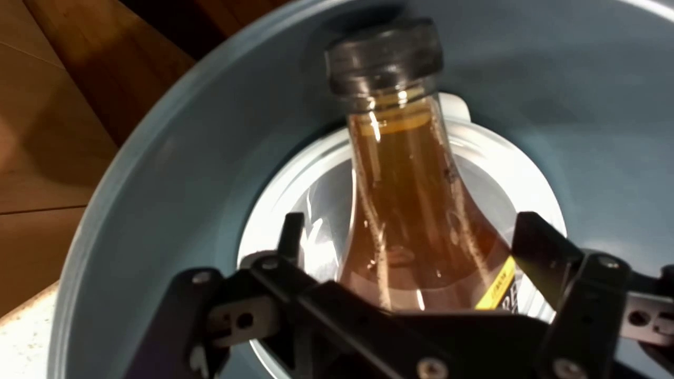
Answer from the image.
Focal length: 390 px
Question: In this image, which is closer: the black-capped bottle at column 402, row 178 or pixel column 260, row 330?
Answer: pixel column 260, row 330

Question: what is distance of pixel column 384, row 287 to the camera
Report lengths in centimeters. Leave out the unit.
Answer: 15.0

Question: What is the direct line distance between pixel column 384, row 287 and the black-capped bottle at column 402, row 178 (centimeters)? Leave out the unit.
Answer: 4.3

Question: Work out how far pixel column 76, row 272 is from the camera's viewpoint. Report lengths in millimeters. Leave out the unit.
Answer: 130

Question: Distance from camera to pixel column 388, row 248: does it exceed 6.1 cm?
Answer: Yep.

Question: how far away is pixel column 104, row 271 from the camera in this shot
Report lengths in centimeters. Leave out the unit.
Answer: 13.8

